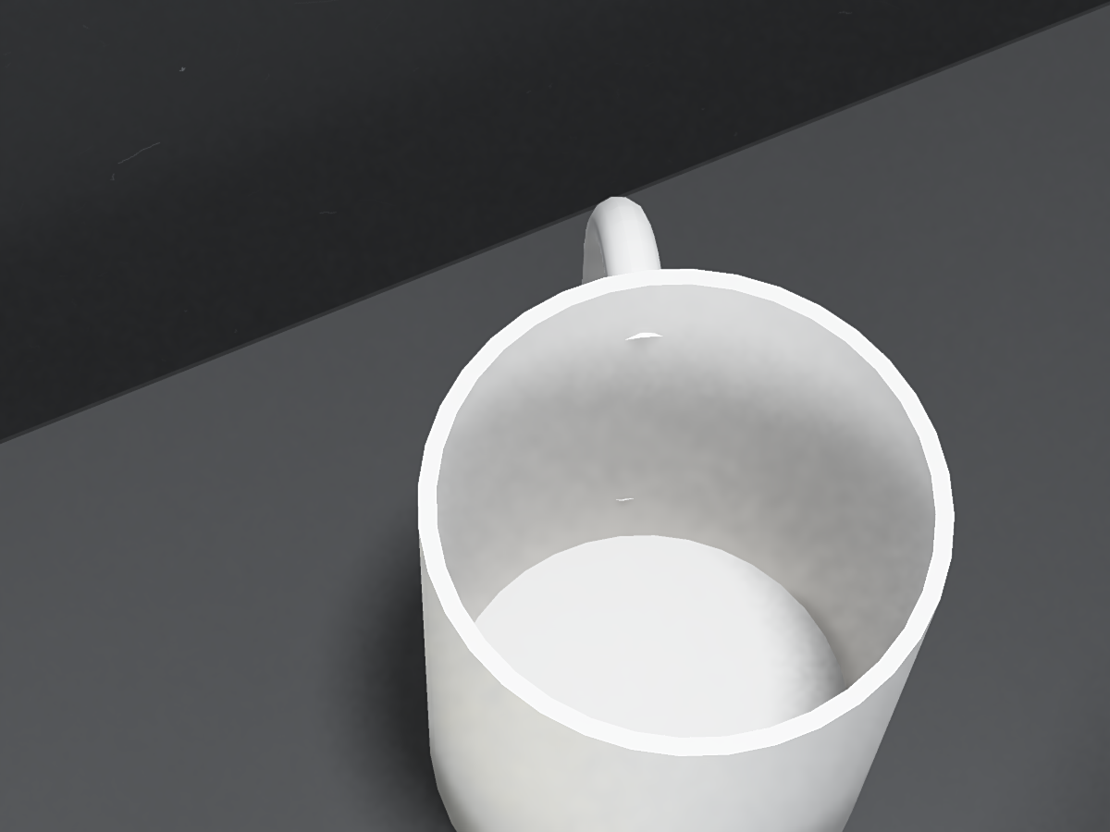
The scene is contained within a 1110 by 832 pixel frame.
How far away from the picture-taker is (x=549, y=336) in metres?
0.434

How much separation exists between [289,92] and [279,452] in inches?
4.25

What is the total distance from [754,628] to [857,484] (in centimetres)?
6.6

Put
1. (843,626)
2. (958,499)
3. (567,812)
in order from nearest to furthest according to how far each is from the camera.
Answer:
1. (567,812)
2. (843,626)
3. (958,499)

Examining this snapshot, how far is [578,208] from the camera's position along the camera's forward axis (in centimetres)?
71.5

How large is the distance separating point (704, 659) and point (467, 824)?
6.2 cm

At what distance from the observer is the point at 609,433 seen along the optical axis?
479 millimetres

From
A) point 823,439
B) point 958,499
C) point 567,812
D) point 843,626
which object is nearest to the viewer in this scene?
point 567,812

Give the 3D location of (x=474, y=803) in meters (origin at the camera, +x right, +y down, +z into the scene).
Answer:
(-0.015, 0.071, 0.466)

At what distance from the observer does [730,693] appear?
0.509m

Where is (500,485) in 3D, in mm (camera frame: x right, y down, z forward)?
(-10, 13, 472)

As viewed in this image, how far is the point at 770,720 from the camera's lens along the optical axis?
0.507 metres

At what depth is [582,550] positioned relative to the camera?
522 millimetres

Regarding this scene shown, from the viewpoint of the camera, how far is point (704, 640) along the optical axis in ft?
1.687

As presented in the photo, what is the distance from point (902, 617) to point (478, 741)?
0.077m

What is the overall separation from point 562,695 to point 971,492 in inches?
3.87

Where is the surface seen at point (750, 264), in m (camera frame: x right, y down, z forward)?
(0.043, -0.033, 0.559)

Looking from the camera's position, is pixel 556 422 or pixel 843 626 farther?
pixel 843 626

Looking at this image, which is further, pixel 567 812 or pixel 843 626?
pixel 843 626

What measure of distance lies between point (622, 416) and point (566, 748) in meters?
0.088

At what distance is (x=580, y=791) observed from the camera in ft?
1.375

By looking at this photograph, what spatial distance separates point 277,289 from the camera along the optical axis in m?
0.678
